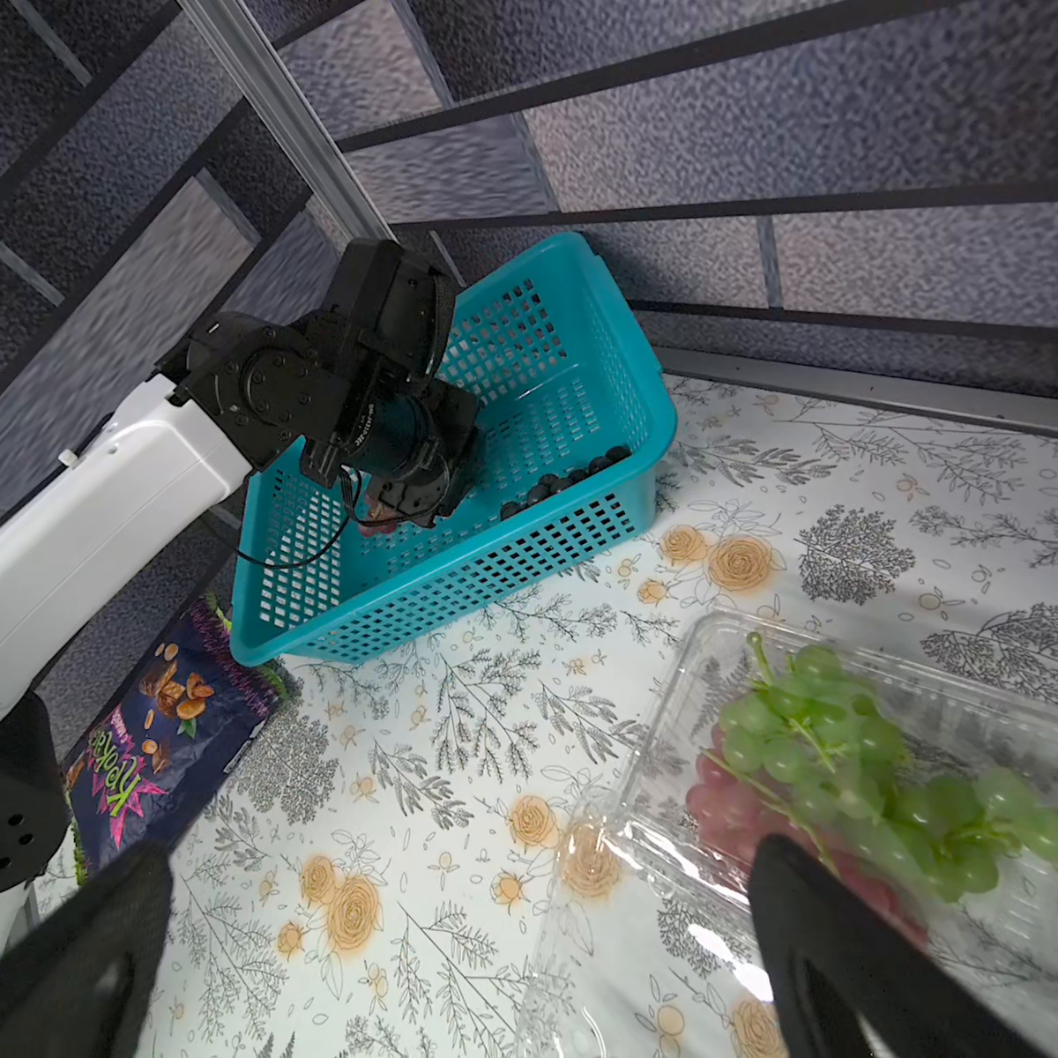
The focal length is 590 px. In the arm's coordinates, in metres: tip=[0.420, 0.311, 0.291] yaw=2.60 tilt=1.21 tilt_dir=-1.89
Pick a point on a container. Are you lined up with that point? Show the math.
Container: pixel (1029, 942)
Where the gripper would land if it went straight down: (745, 995)
Offset right in the picture ≈ 0.115 m
Offset up in the picture ≈ 0.014 m
Picture right, in the arm's axes = (cos(yaw), sin(yaw)) = (cos(2.60), sin(2.60)) = (-0.857, 0.516)
Picture up, in the arm's axes = (-sin(yaw), cos(yaw)) = (-0.516, -0.857)
Move = offset right * picture right + offset up * picture up = 0.115 * (-0.857, 0.516) + 0.014 * (-0.516, -0.857) = (-0.106, 0.047) m
Target = tip + move = (0.420, 0.311) + (-0.106, 0.047) = (0.314, 0.358) m
Length of the move = sqrt((-0.106)^2 + 0.047^2) = 0.116 m
Lined up (within 0.02 m)? 0.116 >= 0.02, so no
